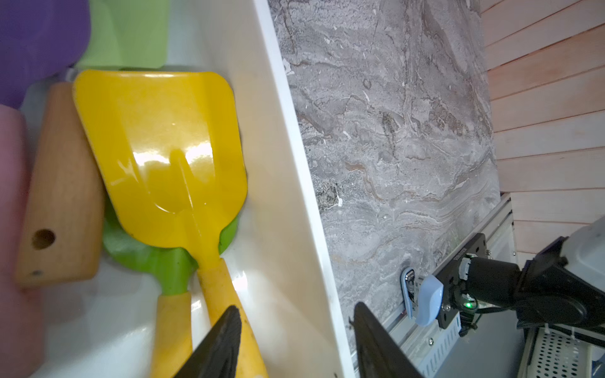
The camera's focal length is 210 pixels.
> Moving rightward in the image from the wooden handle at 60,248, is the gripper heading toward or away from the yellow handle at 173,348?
toward
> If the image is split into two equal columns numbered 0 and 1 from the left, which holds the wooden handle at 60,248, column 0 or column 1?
column 0
